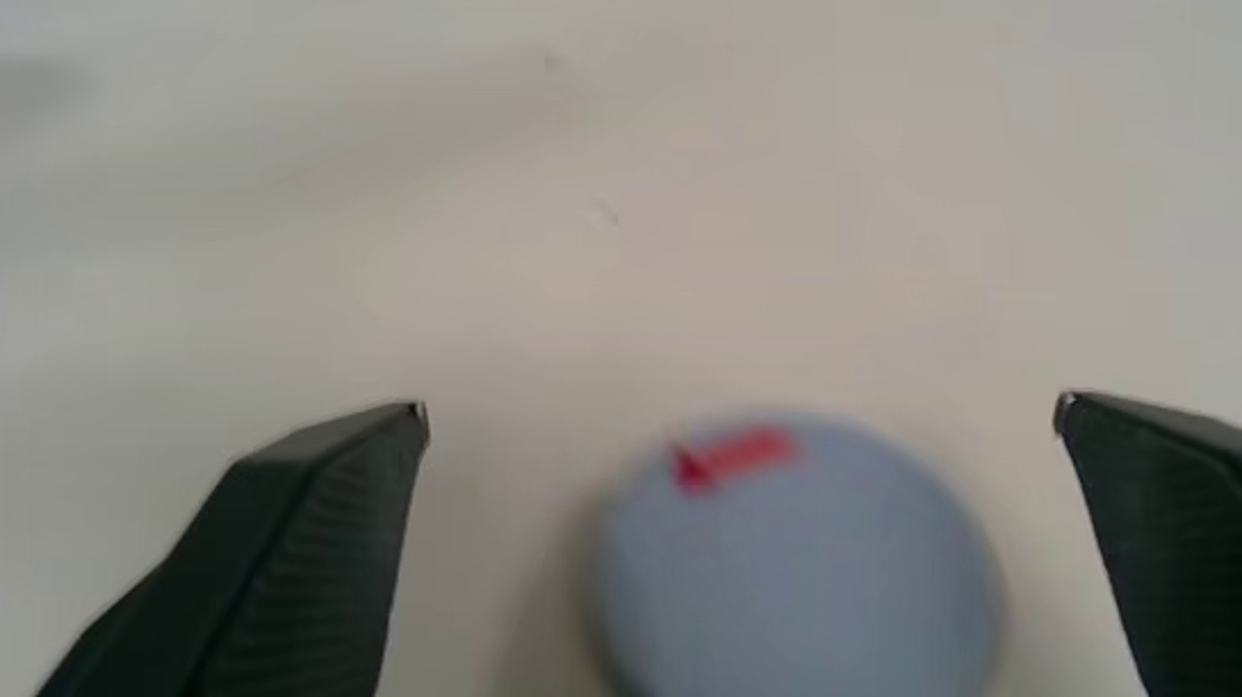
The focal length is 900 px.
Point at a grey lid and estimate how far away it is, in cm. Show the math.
Position in the image: (798, 593)
Edge pixels: (598, 641), (992, 555)
Apparent size = √((992 - 598)² + (641 - 555)²) = 403 px
Physical size ≈ 4.9 cm
Distance = focal length · physical size / apparent size = 900 · 4.9 / 403 = 10.9 cm
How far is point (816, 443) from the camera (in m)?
0.116
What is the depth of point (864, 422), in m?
0.124
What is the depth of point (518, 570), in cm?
11.4
